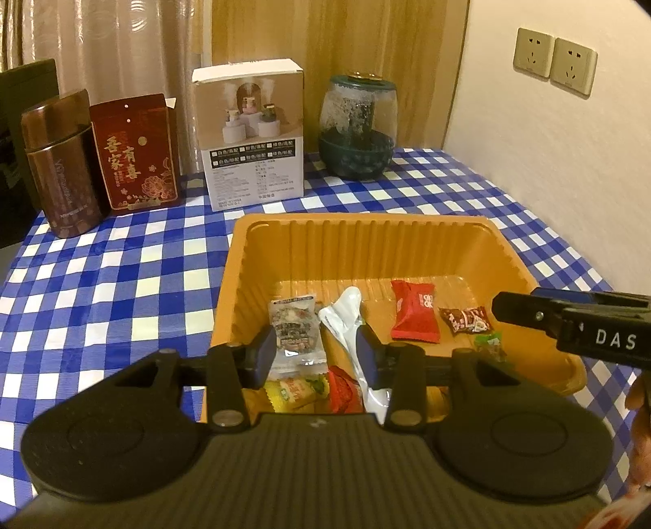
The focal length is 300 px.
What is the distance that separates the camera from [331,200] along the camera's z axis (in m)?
0.431

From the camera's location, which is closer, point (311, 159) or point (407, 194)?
point (407, 194)

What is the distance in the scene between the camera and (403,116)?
22.22 inches

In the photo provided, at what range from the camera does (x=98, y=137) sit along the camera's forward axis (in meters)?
0.292

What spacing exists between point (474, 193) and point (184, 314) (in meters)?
0.499

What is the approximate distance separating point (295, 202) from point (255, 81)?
177mm

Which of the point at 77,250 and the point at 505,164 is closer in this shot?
the point at 77,250

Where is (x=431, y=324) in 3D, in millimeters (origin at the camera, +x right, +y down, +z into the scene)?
(102, 61, 256)

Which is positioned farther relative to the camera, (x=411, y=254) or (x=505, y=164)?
(x=505, y=164)

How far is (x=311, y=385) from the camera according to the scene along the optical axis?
0.687 ft

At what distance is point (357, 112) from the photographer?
39.8 centimetres

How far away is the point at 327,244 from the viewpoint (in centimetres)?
29.4

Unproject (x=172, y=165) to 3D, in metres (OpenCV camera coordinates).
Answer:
(-0.195, -0.123, 0.363)

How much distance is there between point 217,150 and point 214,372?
12.85 inches

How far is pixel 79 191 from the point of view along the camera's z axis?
12.21 inches

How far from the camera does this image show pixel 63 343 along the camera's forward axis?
0.211 meters

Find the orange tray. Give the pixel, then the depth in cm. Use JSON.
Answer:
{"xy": [505, 261], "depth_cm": 26.2}

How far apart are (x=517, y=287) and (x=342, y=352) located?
0.176 m
